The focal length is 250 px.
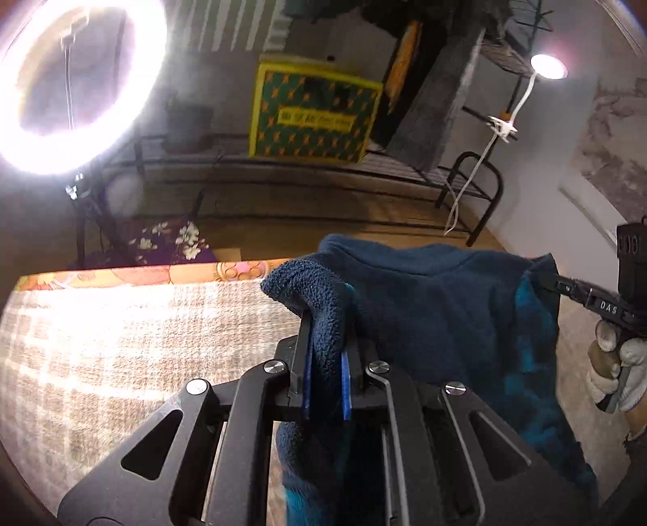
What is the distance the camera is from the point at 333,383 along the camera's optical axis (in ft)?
0.287

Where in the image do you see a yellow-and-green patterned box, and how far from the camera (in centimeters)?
[311, 117], 59.2 centimeters

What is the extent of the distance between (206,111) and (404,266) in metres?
0.731

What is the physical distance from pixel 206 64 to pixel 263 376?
0.791 meters

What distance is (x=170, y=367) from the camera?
0.147m

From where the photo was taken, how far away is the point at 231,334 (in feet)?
0.592

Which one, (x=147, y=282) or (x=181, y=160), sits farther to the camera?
(x=181, y=160)

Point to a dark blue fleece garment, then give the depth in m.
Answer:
(445, 316), 0.154 m

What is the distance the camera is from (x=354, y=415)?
0.066 m

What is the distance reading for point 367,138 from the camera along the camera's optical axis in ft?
2.230

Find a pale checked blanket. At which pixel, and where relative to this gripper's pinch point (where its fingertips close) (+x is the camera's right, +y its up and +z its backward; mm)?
(121,344), offset (-165, -35, -15)

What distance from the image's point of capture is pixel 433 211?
4.235ft

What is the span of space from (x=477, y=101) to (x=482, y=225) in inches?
29.36

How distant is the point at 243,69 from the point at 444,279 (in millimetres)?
734

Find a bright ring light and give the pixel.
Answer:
[81, 85]

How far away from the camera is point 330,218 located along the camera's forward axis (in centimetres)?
96.3

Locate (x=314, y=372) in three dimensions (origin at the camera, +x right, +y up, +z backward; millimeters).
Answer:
(-4, -44, -90)

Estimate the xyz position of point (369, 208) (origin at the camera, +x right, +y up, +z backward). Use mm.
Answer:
(209, 230, -1109)

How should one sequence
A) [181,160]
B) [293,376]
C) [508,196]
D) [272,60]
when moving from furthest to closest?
[508,196] → [181,160] → [272,60] → [293,376]

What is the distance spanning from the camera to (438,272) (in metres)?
0.168

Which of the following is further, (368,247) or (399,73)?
(399,73)
